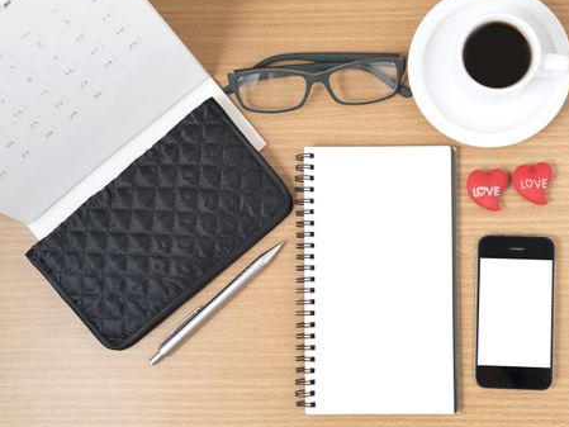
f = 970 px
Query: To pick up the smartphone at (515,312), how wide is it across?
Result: 5.7 centimeters.
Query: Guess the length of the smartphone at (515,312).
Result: 11.5 centimeters.
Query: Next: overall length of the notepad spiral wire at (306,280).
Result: 19.1 centimeters.
